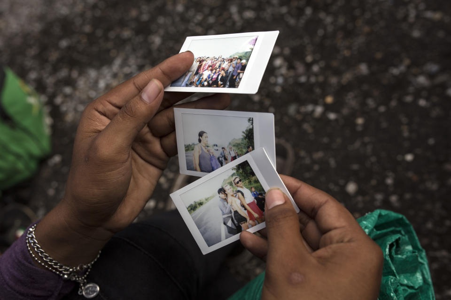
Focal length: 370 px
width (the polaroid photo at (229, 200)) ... 5.5 cm
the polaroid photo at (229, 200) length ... 7.9 cm
